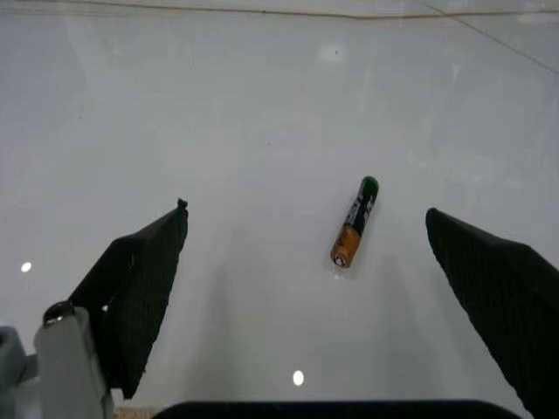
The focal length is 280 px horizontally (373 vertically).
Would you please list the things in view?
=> A battery, black gripper fingers, a glossy white surface
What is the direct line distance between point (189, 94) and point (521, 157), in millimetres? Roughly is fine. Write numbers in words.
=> two hundred thirty-one millimetres
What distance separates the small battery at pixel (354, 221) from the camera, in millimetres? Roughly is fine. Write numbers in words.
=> one hundred thirty-eight millimetres
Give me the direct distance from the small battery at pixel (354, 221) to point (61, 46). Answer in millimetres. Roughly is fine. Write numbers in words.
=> three hundred thirty millimetres
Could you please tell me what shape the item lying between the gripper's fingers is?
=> It is a slim cylinder.
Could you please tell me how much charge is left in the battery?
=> Sorry, the photo can't tell.
